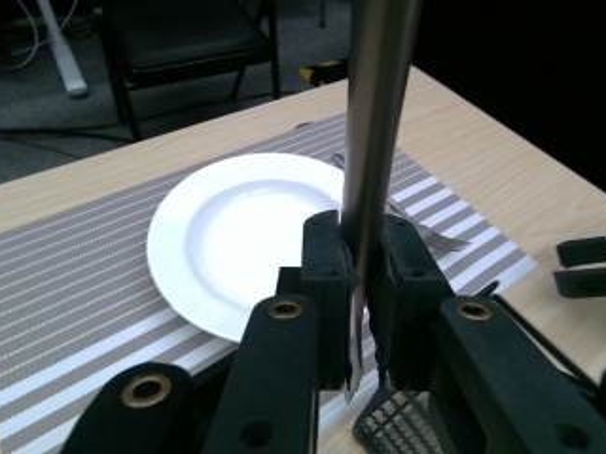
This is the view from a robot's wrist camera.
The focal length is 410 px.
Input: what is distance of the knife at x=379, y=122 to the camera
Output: 67mm
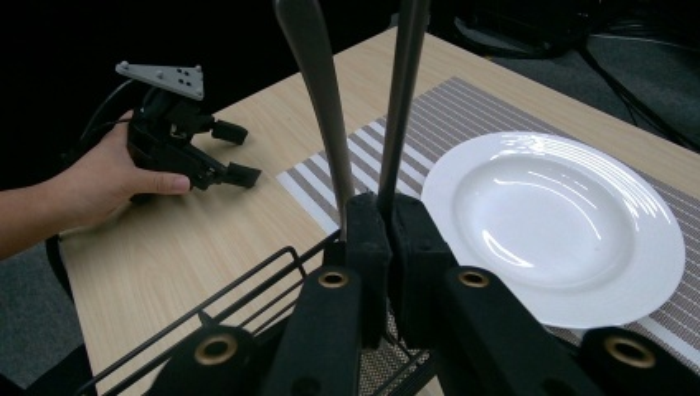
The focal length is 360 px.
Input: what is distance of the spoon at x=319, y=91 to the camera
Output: 155mm
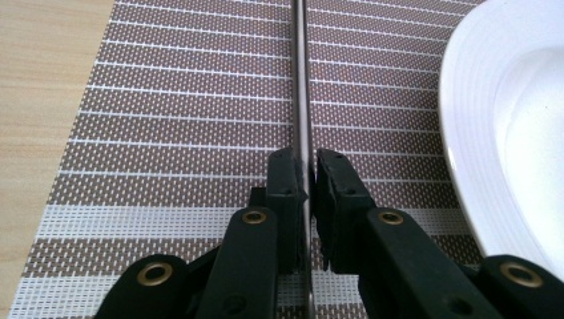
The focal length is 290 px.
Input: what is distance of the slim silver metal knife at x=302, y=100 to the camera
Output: 117mm
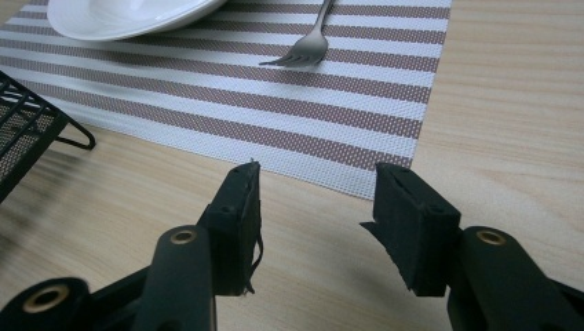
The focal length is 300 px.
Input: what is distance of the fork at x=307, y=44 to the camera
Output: 194mm
